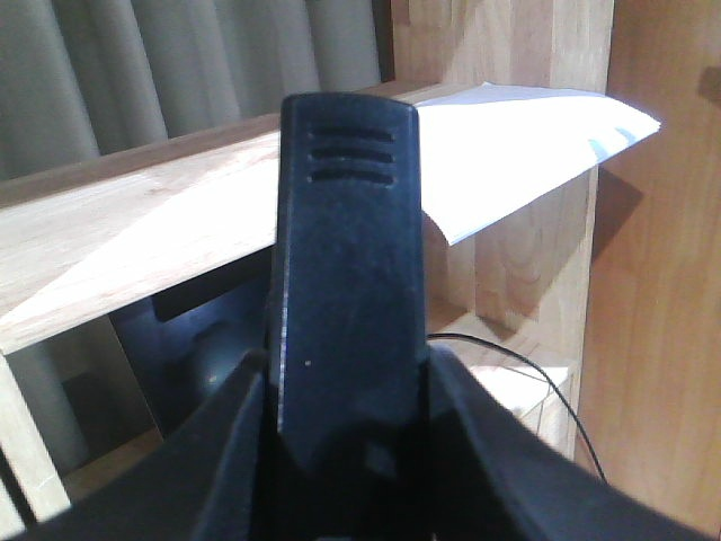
If I'm looking through this camera, how far away is the surface at column 282, row 51?
Options: 114.8 centimetres | 48.8 centimetres | 74.8 centimetres | 176.1 centimetres

74.8 centimetres

How far apart, point to point, are the surface at column 682, row 448 and the surface at column 282, row 51?
Options: 154.5 centimetres | 38.1 centimetres | 76.8 centimetres

76.8 centimetres

Is the surface at column 682, row 448 less than 40 centimetres away from where the picture was taken?
Options: No | Yes

No

Ranking the surface at column 465, row 32 and the surface at column 277, row 448 by distance from the camera, which comes out farther?
Options: the surface at column 465, row 32 | the surface at column 277, row 448

the surface at column 465, row 32

Find the distance between the surface at column 592, row 192 and the camera.
Options: 221.5 centimetres | 62.9 centimetres | 33.5 centimetres | 118.1 centimetres

62.9 centimetres

